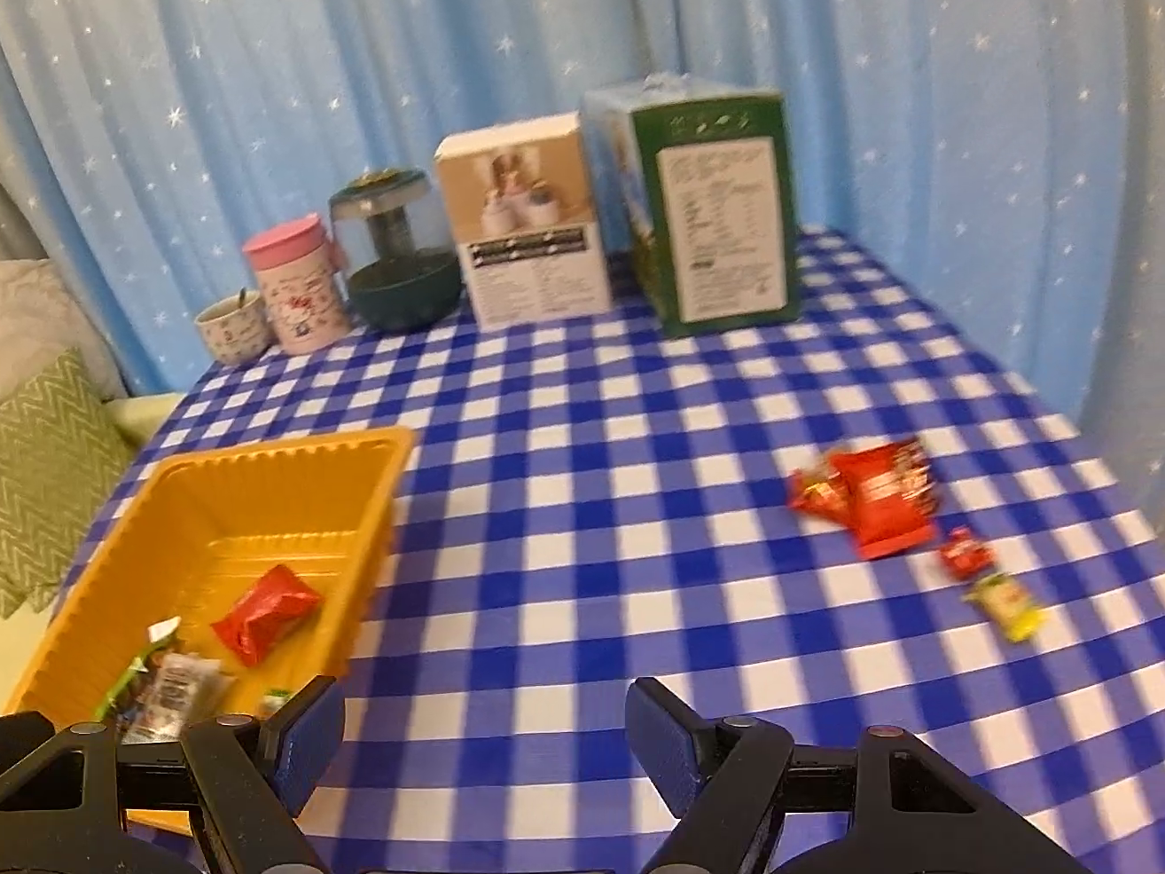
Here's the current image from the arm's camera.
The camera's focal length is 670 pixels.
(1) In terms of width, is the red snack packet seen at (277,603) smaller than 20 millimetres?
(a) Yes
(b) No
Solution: (b) No
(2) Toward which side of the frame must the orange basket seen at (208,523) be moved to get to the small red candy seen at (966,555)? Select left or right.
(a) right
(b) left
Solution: (a) right
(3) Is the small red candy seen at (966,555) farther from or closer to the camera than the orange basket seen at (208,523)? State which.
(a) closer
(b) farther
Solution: (a) closer
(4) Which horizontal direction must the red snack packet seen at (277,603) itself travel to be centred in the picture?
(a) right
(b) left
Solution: (a) right
